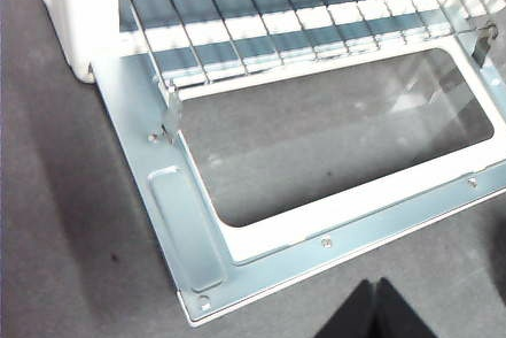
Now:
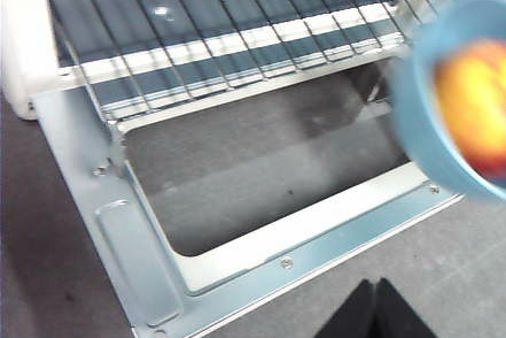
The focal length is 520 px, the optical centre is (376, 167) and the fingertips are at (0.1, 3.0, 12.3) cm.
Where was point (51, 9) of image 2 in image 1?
out of view
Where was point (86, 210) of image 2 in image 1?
[139, 174]
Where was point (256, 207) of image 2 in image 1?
[296, 186]
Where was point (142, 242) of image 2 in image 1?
[191, 209]
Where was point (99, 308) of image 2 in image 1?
[143, 271]
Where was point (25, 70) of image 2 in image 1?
[86, 33]
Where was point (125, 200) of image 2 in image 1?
[176, 167]
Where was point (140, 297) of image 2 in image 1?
[187, 262]
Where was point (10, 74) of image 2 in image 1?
[73, 36]
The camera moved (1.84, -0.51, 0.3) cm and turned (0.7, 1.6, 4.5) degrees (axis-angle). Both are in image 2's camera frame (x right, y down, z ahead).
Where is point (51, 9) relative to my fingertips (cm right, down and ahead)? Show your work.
Match in image 1: out of view, so can't triangulate
Estimated depth ≈ 25.2 cm
Right of the camera ≈ -15.6 cm
Down from the camera ≈ -7.6 cm
From the fingertips = (right, down, depth) - fingertips = (-15.6, -7.6, 25.2) - (0.1, 3.0, 12.3) = (-15.7, -10.6, 12.9) cm
Between the fingers? no
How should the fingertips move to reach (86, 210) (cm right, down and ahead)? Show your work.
Match in image 1: (139, 174)
Lens distortion: small
Corrected for the turn = (139, 174) rotated by (-0.7, -1.6, -4.5) degrees = (123, 200)
Shift in x = 123 - 86 = 37 px
Pixels from centre = 123 - 376 = -253 px
Depth = (focal length × move right - pixels from centre × move ahead) / shift = (520 × 1.84 - (-253) × 0.3) / 37 = (956.8 - (-75.9)) / 37 = 1032.7 / 37 = 27.9 cm
Right of the camera ≈ -15.4 cm
Down from the camera ≈ 2.3 cm
From the fingertips = (right, down, depth) - fingertips = (-15.4, 2.3, 27.9) - (0.1, 3.0, 12.3) = (-15.5, -0.7, 15.6) cm
Between the fingers? no
